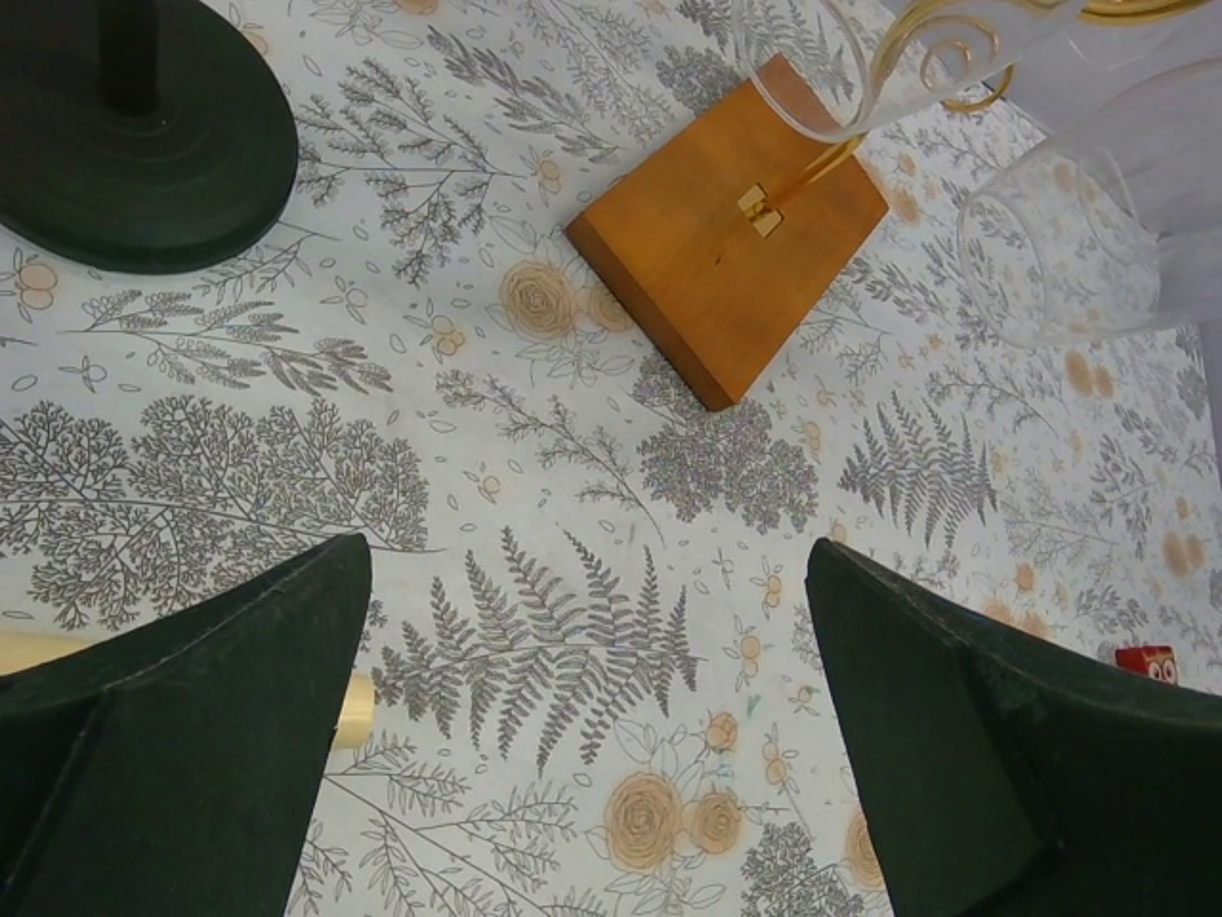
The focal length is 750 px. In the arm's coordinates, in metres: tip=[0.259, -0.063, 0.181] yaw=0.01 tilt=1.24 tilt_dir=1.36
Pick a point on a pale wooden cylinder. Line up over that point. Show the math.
Pale wooden cylinder: pixel (358, 715)
Going straight down, the gripper lands at: (361, 619)
Error right in the picture ≈ -0.005 m
Error up in the picture ≈ -0.034 m
Picture right, in the arm's axes = (cos(yaw), sin(yaw)) = (cos(0.01), sin(0.01)) = (1.000, 0.010)
Picture up, in the arm's axes = (-sin(yaw), cos(yaw)) = (-0.010, 1.000)
Move = error right × picture right + error up × picture up = -0.005 × (1.000, 0.010) + (-0.034) × (-0.010, 1.000) = (-0.005, -0.034) m
New position = tip + move = (0.259, -0.063) + (-0.005, -0.034) = (0.254, -0.097) m
Length of the move = √((-0.005)² + (-0.034)²) = 0.034 m
Lined up already (within 0.02 m)? 0.034 ≥ 0.02, so no
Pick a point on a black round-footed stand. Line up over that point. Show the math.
Black round-footed stand: pixel (149, 132)
Going straight down, the gripper lands at: (361, 619)
Error right in the picture ≈ -0.096 m
Error up in the picture ≈ 0.163 m
Picture right, in the arm's axes = (cos(yaw), sin(yaw)) = (cos(0.01), sin(0.01)) = (1.000, 0.010)
Picture up, in the arm's axes = (-sin(yaw), cos(yaw)) = (-0.010, 1.000)
Move = error right × picture right + error up × picture up = -0.096 × (1.000, 0.010) + 0.163 × (-0.010, 1.000) = (-0.098, 0.162) m
New position = tip + move = (0.259, -0.063) + (-0.098, 0.162) = (0.161, 0.099) m
Length of the move = √((-0.098)² + 0.162²) = 0.189 m
Lined up already (within 0.02 m)? 0.189 ≥ 0.02, so no
